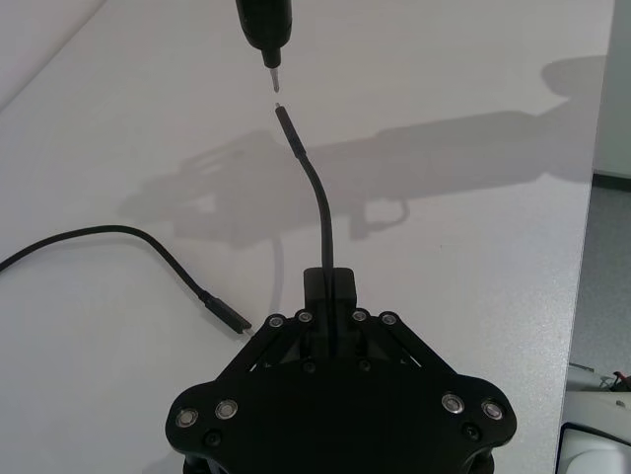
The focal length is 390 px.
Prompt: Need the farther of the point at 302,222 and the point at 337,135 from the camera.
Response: the point at 337,135

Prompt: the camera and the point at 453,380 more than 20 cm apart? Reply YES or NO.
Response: NO

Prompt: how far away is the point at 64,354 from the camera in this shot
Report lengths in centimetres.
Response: about 23.6 cm

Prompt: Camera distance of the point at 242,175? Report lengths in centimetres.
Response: about 31.8 cm

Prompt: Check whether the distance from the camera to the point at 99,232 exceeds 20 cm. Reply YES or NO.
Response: YES

